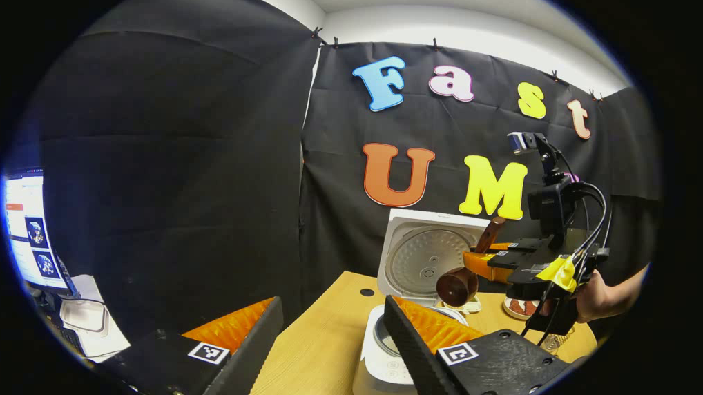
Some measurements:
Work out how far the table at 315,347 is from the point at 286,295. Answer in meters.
It's about 0.646 meters.

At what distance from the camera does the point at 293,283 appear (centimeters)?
It's roughly 99.5 centimeters from the lens.

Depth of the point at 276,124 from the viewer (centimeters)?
81.4 centimeters or so.

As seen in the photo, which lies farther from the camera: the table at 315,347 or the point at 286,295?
The point at 286,295.

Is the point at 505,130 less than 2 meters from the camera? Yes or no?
Yes.

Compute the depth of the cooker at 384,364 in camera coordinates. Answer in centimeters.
Depth: 23.8 centimeters.

